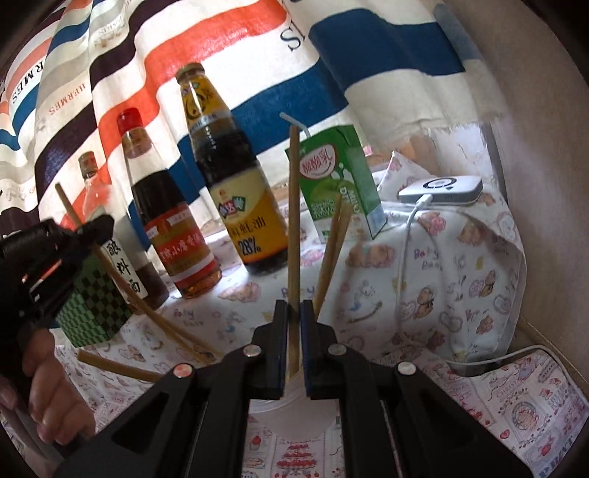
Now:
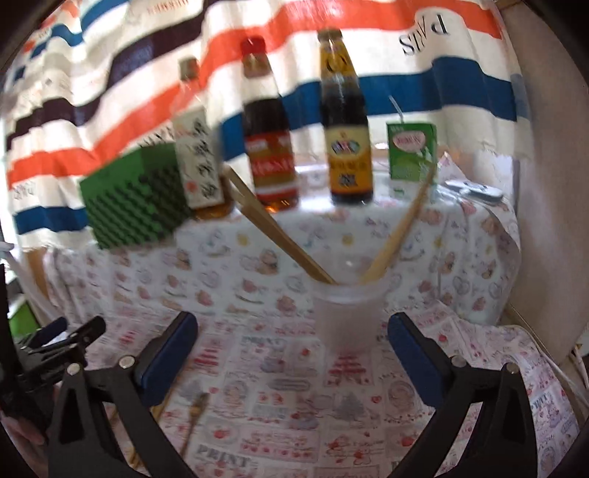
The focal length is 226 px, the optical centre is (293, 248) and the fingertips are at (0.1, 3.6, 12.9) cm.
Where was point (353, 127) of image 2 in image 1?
[236, 176]
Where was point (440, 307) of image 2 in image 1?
[423, 360]
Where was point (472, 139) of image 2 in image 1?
[397, 124]
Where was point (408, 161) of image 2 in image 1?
[325, 190]
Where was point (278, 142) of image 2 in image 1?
[168, 224]
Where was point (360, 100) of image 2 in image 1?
[238, 137]
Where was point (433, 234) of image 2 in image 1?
[388, 277]
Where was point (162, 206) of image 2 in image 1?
[99, 310]
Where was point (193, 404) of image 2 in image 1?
out of view
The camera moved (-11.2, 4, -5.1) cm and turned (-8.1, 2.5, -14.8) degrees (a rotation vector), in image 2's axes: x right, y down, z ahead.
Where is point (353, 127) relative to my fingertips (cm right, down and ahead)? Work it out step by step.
In image 1: (236, 176)
Lens distortion: too large to triangulate
Estimated depth ~ 22.7 cm
Right of the camera ~ 7.0 cm
Down from the camera ~ -14.1 cm
Offset = (right, down, depth) - fingertips = (7.0, -14.1, 22.7) - (0.1, 3.6, 12.9) = (6.9, -17.7, 9.8) cm
Would the fingertips close on that exact spot? no
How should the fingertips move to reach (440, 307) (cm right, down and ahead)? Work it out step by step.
In image 1: (423, 360)
Lens distortion: too large to triangulate
Estimated depth ~ 26.1 cm
Right of the camera ~ 20.7 cm
Down from the camera ~ 8.4 cm
Offset = (right, down, depth) - fingertips = (20.7, 8.4, 26.1) - (0.1, 3.6, 12.9) = (20.6, 4.8, 13.2) cm
Would the fingertips close on that exact spot? no
